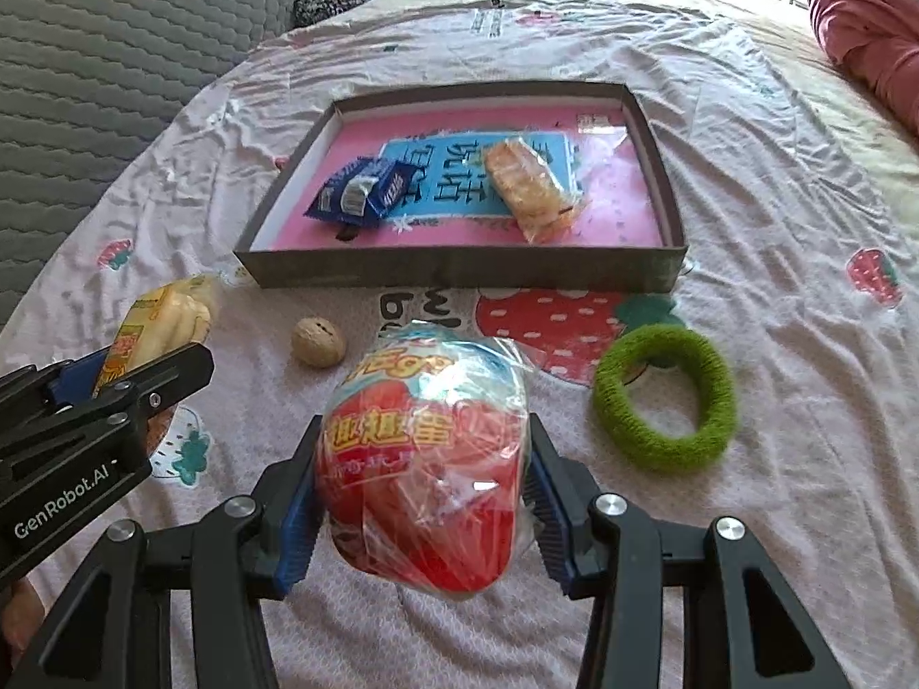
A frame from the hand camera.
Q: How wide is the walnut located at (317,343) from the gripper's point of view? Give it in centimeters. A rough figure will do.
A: 3
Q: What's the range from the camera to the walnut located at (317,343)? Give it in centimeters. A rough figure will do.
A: 24
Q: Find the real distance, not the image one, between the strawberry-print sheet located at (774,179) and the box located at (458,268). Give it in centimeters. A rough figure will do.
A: 29
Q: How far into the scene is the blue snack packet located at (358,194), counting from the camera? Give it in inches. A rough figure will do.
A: 12
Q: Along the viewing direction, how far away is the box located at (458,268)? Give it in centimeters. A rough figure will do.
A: 26
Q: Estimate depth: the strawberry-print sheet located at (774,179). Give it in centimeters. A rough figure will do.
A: 26
